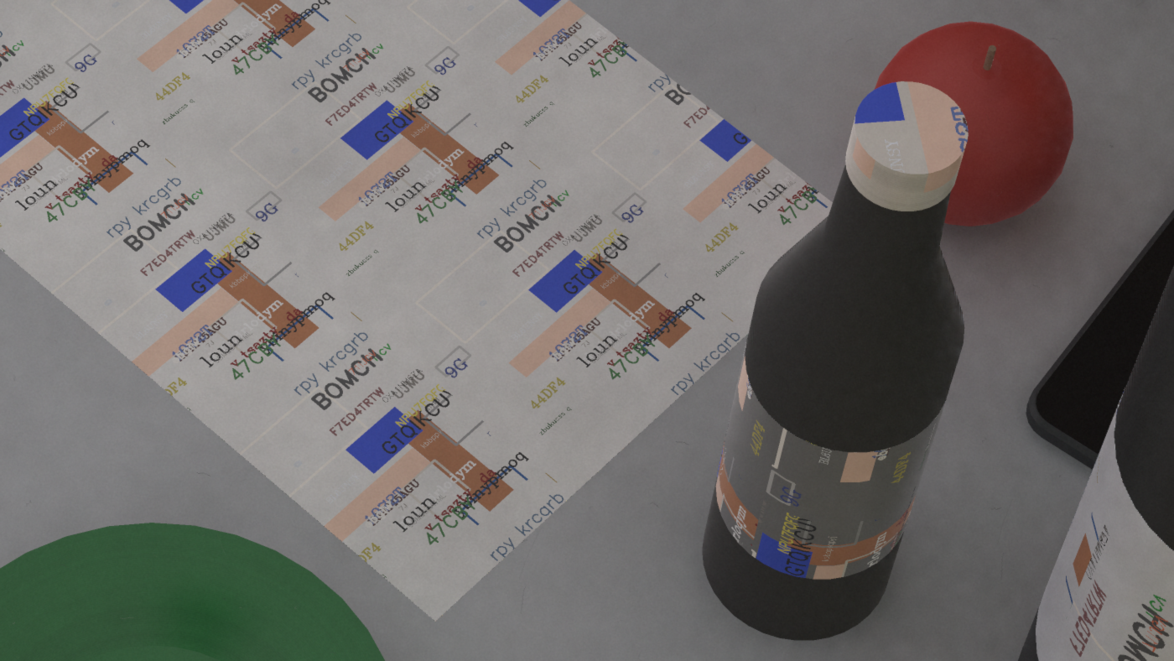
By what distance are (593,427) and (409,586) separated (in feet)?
0.274

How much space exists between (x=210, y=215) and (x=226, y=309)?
37 mm

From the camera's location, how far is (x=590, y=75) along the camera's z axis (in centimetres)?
121.8

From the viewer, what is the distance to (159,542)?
3.557ft

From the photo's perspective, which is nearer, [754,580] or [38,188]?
[754,580]

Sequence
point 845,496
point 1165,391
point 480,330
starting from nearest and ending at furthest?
point 1165,391
point 845,496
point 480,330

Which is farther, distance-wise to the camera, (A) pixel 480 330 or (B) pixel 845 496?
(A) pixel 480 330

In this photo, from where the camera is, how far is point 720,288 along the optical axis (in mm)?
1175

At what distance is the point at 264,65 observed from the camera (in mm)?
1209

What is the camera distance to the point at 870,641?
3.635 ft

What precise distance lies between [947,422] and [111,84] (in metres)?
0.303

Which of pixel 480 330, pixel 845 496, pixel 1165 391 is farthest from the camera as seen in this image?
pixel 480 330

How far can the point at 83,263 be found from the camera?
3.805 feet

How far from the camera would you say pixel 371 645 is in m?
1.069

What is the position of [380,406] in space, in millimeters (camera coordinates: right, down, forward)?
(-66, 24, 1140)

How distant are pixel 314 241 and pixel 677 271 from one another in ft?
0.396

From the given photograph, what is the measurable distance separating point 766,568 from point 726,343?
0.366ft

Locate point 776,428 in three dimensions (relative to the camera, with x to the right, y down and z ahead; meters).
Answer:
(0.054, 0.028, 1.015)

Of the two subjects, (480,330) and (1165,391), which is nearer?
(1165,391)

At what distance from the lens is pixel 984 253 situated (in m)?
1.191

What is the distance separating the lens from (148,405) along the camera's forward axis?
1.133 m

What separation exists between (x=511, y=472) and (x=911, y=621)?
0.443ft

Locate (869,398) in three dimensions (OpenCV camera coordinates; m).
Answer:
(0.079, 0.019, 0.988)
